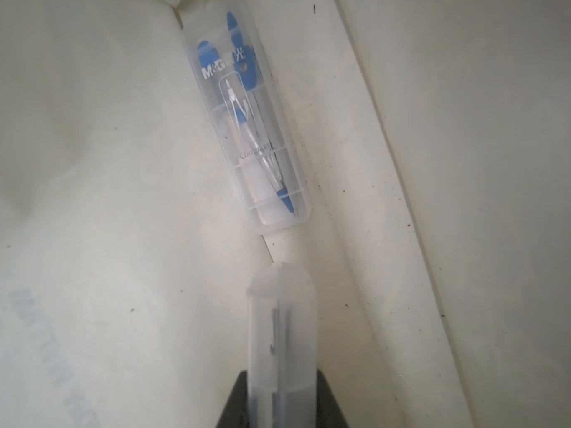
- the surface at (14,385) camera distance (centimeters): 8.8
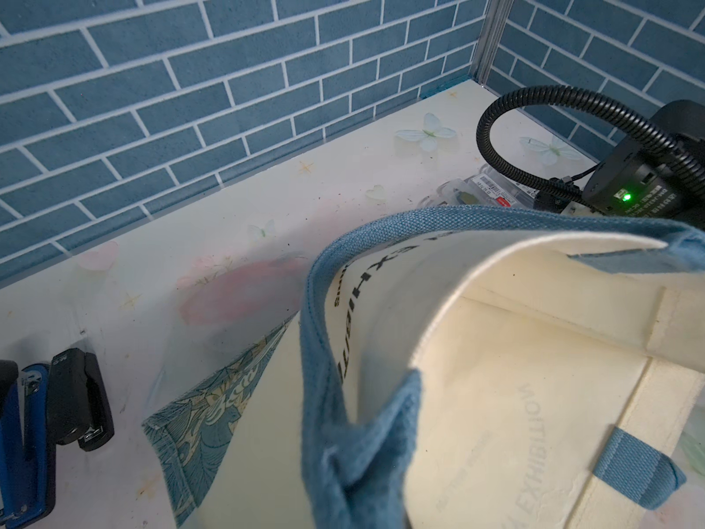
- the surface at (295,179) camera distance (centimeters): 52.4
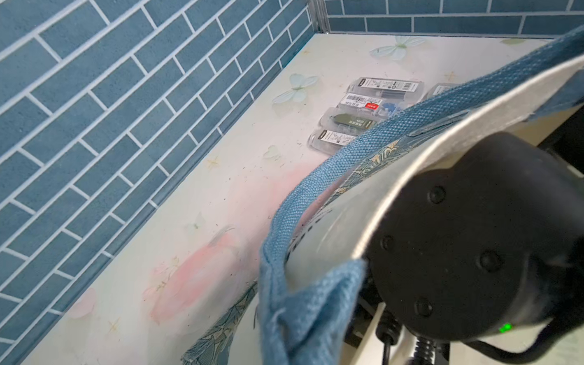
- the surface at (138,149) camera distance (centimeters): 55.2
